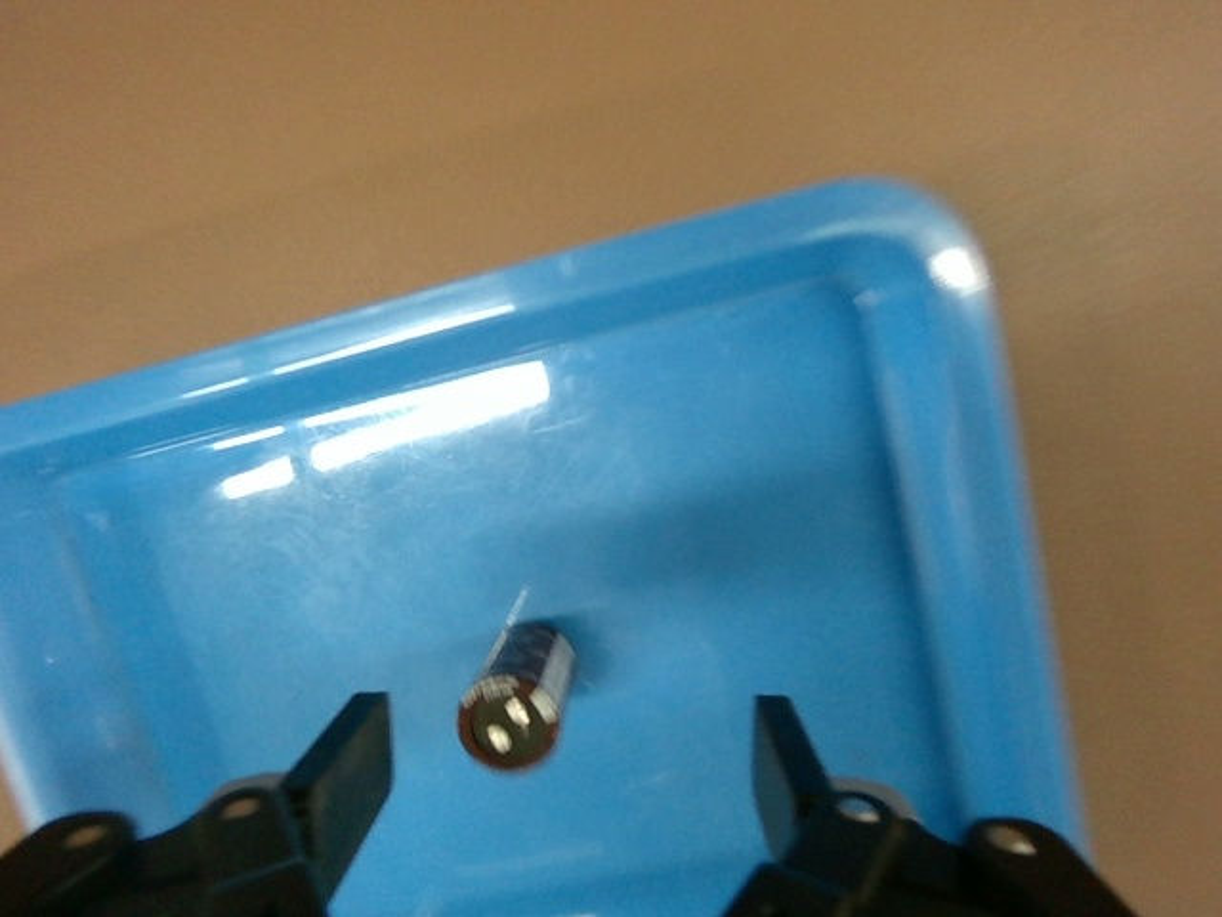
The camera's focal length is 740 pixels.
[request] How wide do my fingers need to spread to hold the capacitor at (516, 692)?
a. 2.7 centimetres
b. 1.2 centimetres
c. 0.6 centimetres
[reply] a.
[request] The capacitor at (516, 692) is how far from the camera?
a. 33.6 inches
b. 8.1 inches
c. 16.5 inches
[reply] b.
